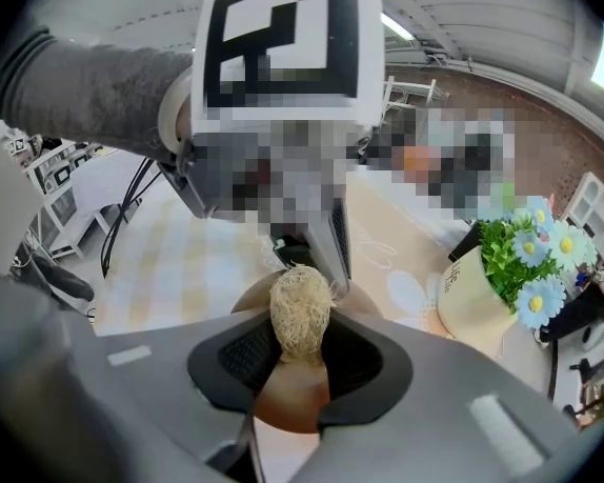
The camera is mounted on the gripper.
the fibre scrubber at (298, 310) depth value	0.069 m.
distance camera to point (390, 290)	0.183 m.
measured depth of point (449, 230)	0.297 m.
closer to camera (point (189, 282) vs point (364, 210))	Point (189, 282).
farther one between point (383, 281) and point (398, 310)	Point (383, 281).
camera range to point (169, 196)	0.279 m.
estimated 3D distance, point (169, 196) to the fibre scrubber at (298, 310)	0.377 m.
